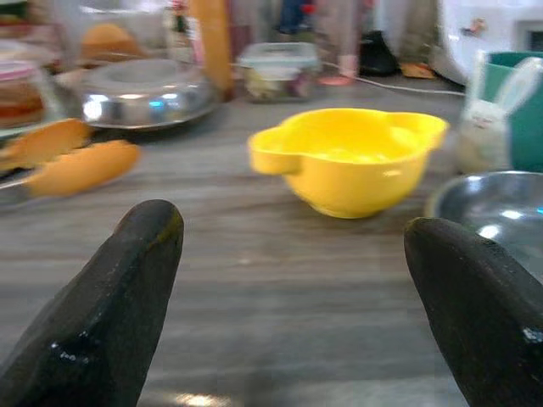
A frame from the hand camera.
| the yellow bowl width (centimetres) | 11.7 |
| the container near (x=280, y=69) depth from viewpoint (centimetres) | 47.0 |
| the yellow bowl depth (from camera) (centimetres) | 20.6 |
